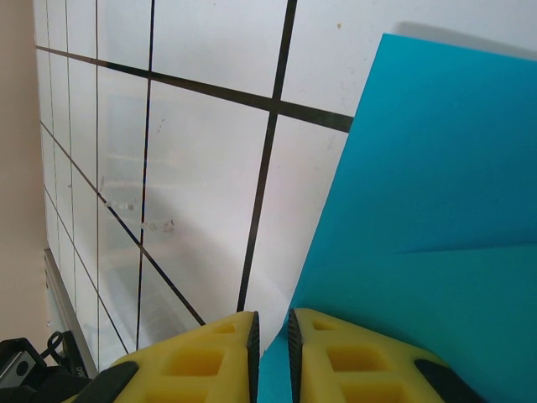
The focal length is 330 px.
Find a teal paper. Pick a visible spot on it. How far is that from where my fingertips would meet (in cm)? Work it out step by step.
Where the fingertips would meet: pixel (275, 327), depth ≈ 9.3 cm
Teal paper: pixel (422, 256), depth ≈ 6.5 cm
Forward = object depth - fingertip depth = 6.5 - 9.3 = -2.8 cm
Right of the fingertips ≈ 2.8 cm
Down from the fingertips ≈ -2.4 cm
Distance = √(forward² + right² + down²) = √((-2.8)² + 2.8² + (-2.4)²) = 4.6 cm
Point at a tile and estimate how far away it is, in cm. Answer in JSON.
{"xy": [205, 144], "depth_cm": 13.3}
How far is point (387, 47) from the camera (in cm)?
6.9
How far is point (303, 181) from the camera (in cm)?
9.5
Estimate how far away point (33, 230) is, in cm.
56.6
